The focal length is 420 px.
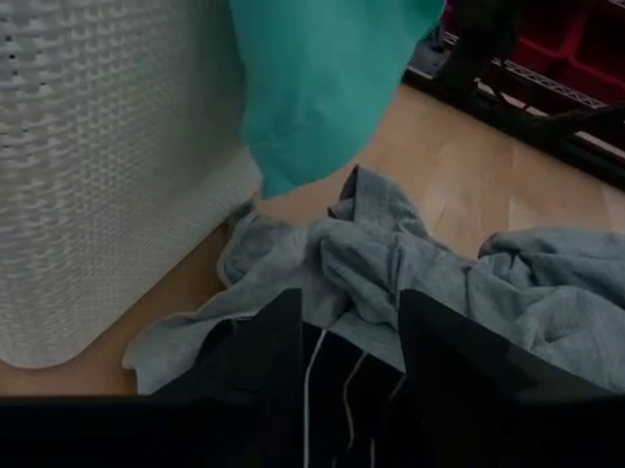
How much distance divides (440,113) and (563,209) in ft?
0.64

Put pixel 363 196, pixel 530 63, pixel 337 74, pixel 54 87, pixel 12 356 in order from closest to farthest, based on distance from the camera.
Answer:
pixel 54 87, pixel 337 74, pixel 12 356, pixel 363 196, pixel 530 63

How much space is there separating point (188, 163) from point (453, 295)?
13.6 centimetres

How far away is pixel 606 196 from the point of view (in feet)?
1.74

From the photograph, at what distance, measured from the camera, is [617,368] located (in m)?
0.17

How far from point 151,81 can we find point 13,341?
0.12 meters

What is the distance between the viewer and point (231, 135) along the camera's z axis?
0.697 ft

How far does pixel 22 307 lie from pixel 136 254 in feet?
0.17

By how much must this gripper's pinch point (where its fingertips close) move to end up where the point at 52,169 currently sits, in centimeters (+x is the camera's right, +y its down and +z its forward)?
(-8.0, -3.7, 0.3)

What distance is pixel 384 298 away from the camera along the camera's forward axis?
214mm

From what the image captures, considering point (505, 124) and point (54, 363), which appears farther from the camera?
point (505, 124)

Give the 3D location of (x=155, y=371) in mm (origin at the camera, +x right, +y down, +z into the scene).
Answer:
(-70, 61, 186)

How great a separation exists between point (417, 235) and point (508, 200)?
0.26m

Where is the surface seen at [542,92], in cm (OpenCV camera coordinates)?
(88.7, -54.5, 161.6)

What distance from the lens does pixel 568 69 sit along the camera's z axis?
1.56 metres

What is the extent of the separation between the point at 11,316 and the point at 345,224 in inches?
6.20

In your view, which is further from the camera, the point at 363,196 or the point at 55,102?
the point at 363,196

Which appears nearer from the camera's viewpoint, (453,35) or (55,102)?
(55,102)

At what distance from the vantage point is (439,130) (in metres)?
0.52

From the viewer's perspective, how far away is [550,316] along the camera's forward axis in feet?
0.59

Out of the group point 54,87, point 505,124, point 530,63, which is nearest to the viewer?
point 54,87

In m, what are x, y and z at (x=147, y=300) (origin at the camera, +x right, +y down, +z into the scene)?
(-0.090, 0.037, 0.229)

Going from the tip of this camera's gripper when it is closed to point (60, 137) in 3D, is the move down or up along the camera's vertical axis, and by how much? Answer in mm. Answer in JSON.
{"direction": "up", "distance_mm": 45}

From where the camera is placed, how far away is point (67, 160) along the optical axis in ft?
0.38

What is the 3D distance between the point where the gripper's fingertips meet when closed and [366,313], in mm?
111

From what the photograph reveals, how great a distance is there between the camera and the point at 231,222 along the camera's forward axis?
287mm

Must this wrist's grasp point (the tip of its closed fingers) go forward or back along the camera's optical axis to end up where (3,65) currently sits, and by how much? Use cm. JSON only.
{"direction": "back", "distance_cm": 2.3}
